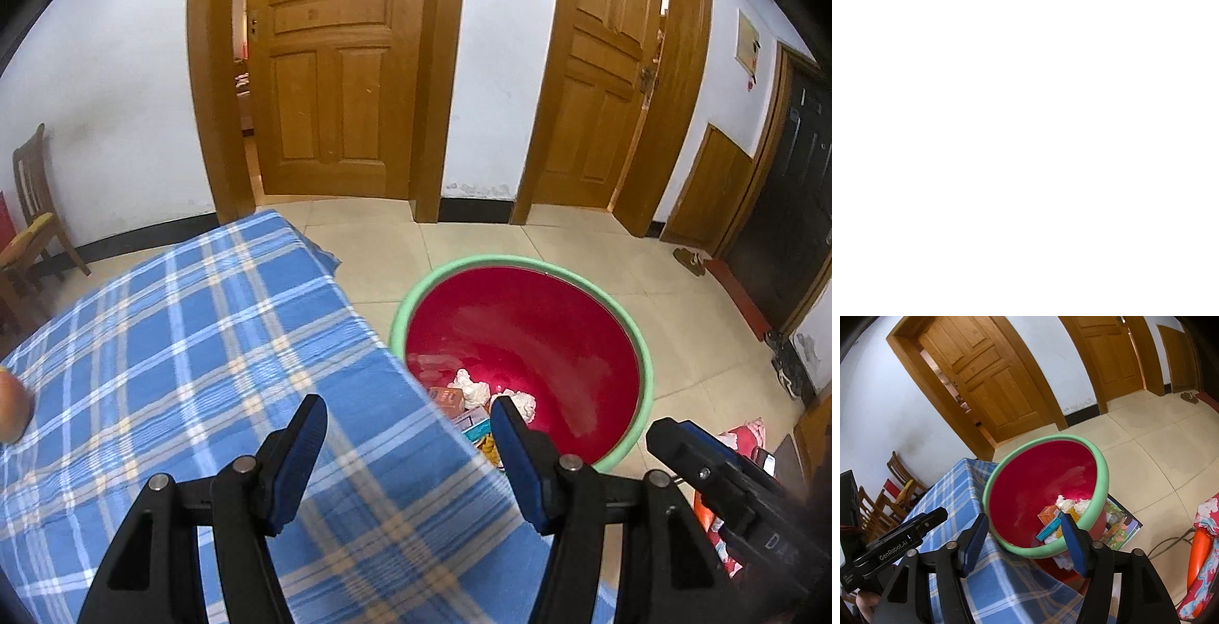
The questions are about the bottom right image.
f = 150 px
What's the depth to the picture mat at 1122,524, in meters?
0.341 m
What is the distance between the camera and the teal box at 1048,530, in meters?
0.368 m
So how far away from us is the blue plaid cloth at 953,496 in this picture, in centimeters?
33.7 cm
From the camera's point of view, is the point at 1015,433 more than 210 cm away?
no
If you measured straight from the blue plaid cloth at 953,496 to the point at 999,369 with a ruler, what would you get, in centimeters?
131.5 cm
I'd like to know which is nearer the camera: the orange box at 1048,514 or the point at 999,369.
the orange box at 1048,514
